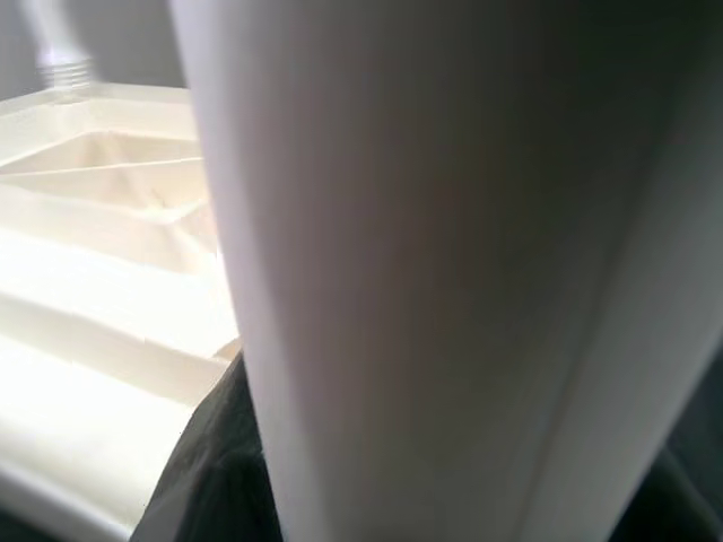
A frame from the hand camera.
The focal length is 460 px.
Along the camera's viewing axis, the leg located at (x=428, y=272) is 54 mm out.
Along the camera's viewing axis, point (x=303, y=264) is 63 mm out.
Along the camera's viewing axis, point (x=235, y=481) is 61 mm out.
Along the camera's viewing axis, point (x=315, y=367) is 66 mm out.
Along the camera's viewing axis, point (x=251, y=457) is 63 mm out.
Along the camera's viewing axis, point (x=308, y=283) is 64 mm out.
